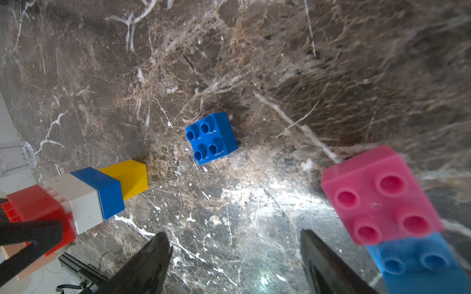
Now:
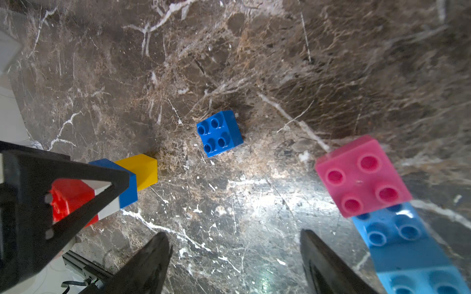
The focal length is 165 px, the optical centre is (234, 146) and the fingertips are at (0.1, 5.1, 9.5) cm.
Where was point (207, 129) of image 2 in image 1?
[197, 134]
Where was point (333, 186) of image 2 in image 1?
[344, 209]
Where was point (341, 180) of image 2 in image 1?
[354, 203]
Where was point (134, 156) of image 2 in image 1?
[121, 161]
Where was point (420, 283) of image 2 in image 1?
out of view
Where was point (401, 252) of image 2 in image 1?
[421, 283]
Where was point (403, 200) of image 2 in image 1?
[433, 231]
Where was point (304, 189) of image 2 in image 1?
[307, 201]
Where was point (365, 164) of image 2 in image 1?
[385, 185]
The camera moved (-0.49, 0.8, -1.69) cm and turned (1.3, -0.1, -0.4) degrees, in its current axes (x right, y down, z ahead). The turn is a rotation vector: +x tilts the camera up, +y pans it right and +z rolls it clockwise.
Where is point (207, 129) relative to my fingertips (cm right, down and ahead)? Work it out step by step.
Same point in image 1: (197, 134)
Lens distortion: small
With the camera's turn undone = (197, 134) rotated by (-1.3, 0.1, 0.4) degrees = (197, 138)
Parallax in x = 197 − 207 = -10 px
Pixels from centre = 197 − 234 = -37 px
Depth = (focal length × move right − pixels from centre × move ahead) / parallax = (165 × (-0.49) − (-37) × (-1.69)) / (-10) = (-80.85 − 62.53) / (-10) = -143.38 / (-10) = 14.3 cm
Right of the camera ≈ -2.4 cm
Down from the camera ≈ -1.3 cm
From the fingertips = (right, down, depth) − fingertips = (-2.4, -1.3, 14.3) − (0.1, 5.1, 9.5) = (-2.5, -6.4, 4.8) cm
Between the fingers? no
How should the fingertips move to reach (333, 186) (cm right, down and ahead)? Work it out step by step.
Same point in image 1: (344, 209)
Lens distortion: small
With the camera's turn undone = (344, 209) rotated by (-1.3, 0.1, 0.4) degrees = (345, 214)
Parallax in y = 214 − 186 = 28 px
Pixels from centre = 214 − 146 = 68 px
Depth = (focal length × move down − pixels from centre × move ahead) / parallax = (165 × 0.8 − 68 × (-1.69)) / 28 = (132 − (-114.92)) / 28 = 246.92 / 28 = 8.8 cm
Right of the camera = (x − centre x) × depth / focal length = (333 − 234) × 8.8 / 165 = 5.3 cm
Down from the camera = (y − centre y) × depth / focal length = (186 − 146) × 8.8 / 165 = 2.1 cm
From the fingertips = (right, down, depth) − fingertips = (5.3, 2.1, 8.8) − (0.1, 5.1, 9.5) = (5.2, -3.0, -0.7) cm
Between the fingers? no
